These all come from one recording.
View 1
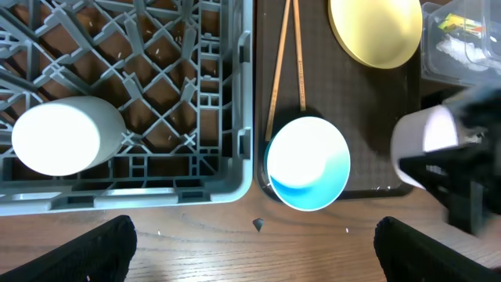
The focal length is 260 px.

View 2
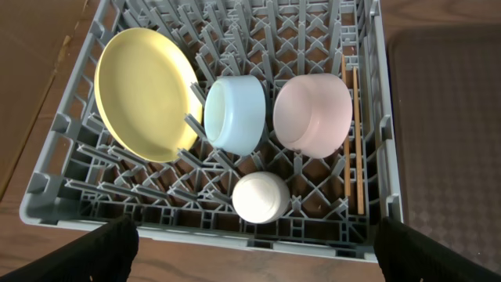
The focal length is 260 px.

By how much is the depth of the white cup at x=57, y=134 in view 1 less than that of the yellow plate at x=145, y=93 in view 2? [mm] 168 millimetres
